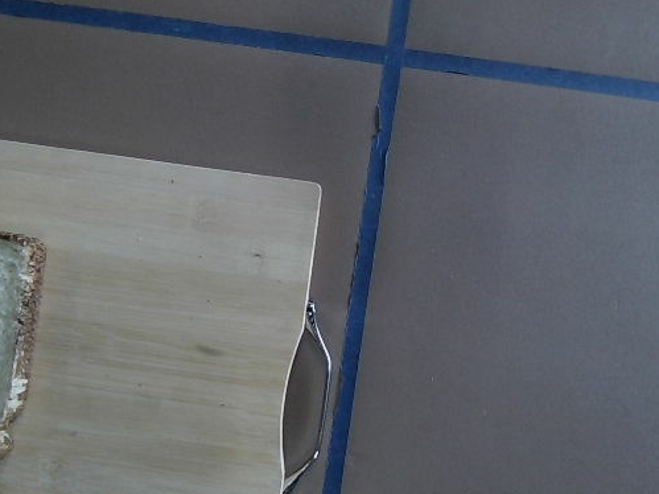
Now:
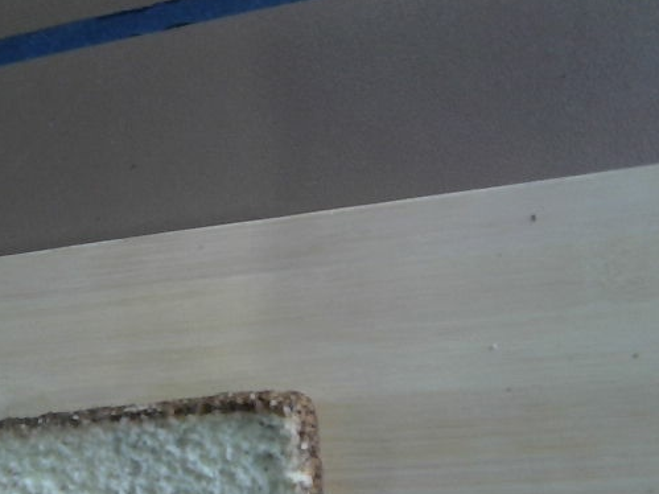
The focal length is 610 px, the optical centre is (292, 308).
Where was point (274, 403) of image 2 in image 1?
[19, 239]
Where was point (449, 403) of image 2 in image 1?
[112, 261]
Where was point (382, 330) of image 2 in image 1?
[88, 218]
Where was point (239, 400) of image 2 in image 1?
[3, 234]
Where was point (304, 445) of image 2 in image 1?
[31, 263]
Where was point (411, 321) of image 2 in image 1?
[103, 217]
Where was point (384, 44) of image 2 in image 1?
[130, 67]
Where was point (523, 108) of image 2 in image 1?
[189, 125]
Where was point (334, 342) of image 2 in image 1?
[63, 219]
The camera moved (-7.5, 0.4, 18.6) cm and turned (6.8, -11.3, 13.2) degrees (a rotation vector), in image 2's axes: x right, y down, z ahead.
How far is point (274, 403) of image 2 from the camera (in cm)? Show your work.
Match in image 1: (19, 239)
Lens distortion: small
Without the rotation = (19, 239) rotated by (-6.8, 11.3, -13.2) degrees = (153, 360)
Parallax in x = 153 - 274 = -121 px
Pixels from centre = 153 - 292 = -139 px
Depth = (focal length * move right - pixels from centre * move ahead) / parallax = (610 * (-7.5) - (-139) * 18.6) / (-121) = (-4575 - (-2585.4)) / (-121) = -1989.6 / (-121) = 16.4 cm
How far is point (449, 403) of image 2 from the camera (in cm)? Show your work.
Match in image 1: (112, 261)
Lens distortion: small
Without the rotation = (112, 261) rotated by (-6.8, 11.3, -13.2) degrees = (239, 361)
Parallax in x = 239 - 449 = -210 px
Pixels from centre = 239 - 292 = -53 px
Depth = (focal length * move right - pixels from centre * move ahead) / parallax = (610 * (-7.5) - (-53) * 18.6) / (-210) = (-4575 - (-985.8)) / (-210) = -3589.2 / (-210) = 17.1 cm
